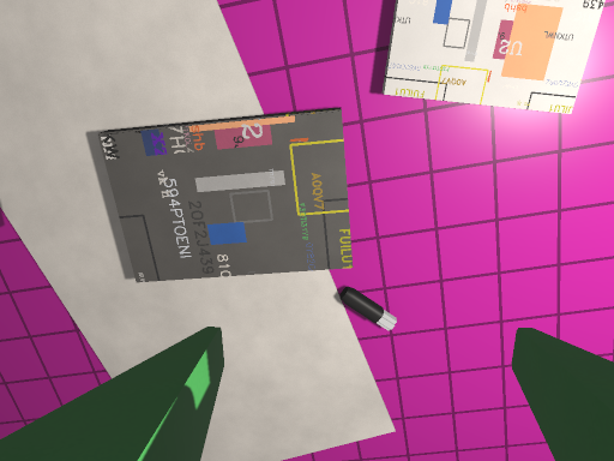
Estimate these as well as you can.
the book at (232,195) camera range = 0.355 meters
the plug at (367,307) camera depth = 0.389 meters
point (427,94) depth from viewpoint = 0.324 meters
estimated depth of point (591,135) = 0.343 meters
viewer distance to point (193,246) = 0.372 meters
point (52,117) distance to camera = 0.357 meters
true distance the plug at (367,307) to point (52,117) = 0.293 meters
